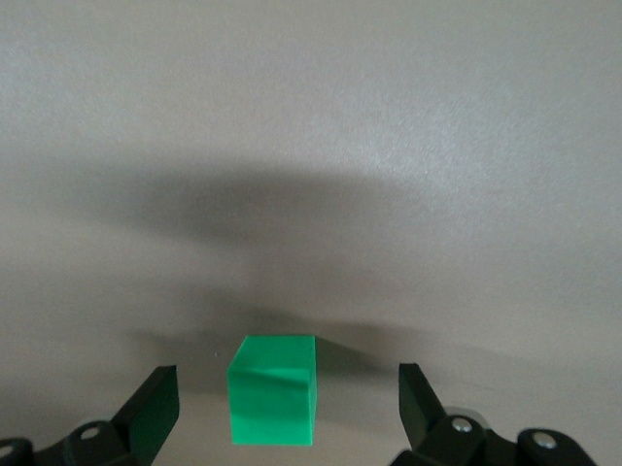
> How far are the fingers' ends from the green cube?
21 mm from the fingertips.
